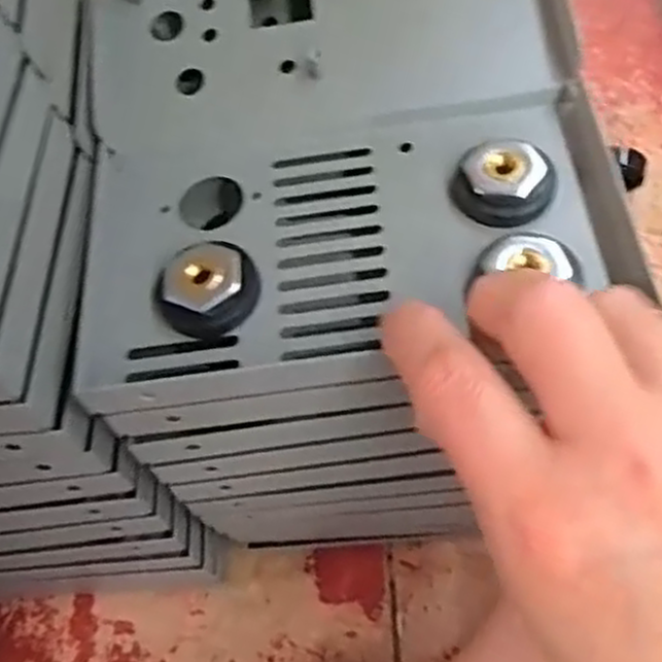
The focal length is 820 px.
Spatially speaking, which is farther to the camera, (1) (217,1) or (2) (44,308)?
(1) (217,1)

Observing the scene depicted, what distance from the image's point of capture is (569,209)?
0.243 meters

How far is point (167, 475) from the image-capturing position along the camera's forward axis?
0.274 m

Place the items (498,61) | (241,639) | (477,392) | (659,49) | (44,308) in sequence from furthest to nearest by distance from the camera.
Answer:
(659,49), (241,639), (498,61), (44,308), (477,392)

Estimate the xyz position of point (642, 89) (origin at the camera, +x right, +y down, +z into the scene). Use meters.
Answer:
(0.196, -0.152, 0.499)

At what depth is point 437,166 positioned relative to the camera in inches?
10.12

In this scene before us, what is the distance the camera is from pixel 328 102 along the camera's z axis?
0.878 feet

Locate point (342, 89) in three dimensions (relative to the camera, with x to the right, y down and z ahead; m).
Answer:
(0.004, -0.081, 0.268)

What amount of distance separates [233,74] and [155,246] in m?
0.067

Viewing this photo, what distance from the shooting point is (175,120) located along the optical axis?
27.0 cm

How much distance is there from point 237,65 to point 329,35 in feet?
0.109

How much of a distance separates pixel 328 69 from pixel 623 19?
1.119ft

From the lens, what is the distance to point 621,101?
1.630 ft

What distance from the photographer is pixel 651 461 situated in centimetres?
16.3

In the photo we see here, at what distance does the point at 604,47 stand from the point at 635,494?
42.9 centimetres

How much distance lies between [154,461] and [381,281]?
91 millimetres

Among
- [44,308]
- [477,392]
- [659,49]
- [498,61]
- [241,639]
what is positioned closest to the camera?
[477,392]

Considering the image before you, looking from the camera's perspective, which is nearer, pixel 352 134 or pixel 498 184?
pixel 498 184

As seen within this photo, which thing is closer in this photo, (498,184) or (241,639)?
(498,184)

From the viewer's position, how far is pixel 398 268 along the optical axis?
0.242 meters

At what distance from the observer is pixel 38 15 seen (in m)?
0.232

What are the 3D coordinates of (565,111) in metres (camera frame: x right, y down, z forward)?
(0.076, -0.071, 0.260)

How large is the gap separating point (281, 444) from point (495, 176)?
105mm
